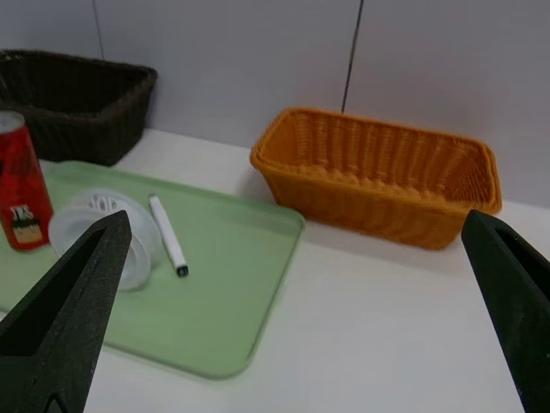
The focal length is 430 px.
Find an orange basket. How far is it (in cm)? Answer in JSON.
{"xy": [365, 155], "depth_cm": 63.6}
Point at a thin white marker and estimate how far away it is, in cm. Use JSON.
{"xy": [170, 239], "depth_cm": 50.3}
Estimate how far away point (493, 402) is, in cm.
37.9
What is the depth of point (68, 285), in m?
0.09
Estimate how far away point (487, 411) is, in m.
0.37
